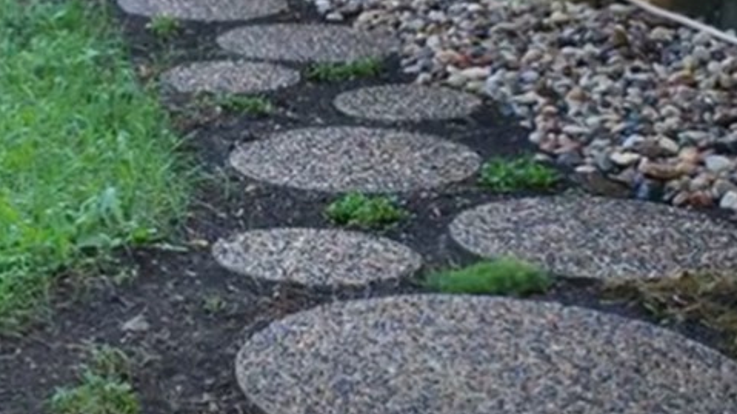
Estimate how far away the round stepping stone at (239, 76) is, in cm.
316.0
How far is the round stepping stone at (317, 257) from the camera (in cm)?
220.9
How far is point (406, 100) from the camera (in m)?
3.033
